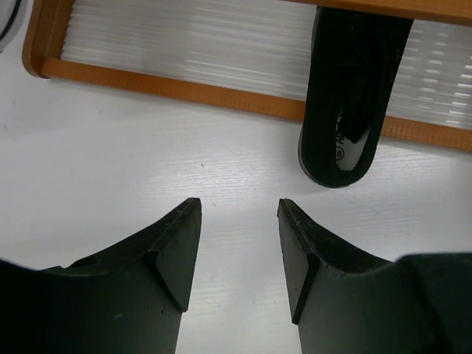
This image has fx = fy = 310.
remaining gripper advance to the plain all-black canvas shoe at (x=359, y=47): 13.9cm.
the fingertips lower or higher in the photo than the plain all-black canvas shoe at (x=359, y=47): Lower.
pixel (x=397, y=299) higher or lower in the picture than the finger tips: Lower.
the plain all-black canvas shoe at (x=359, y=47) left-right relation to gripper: Right.
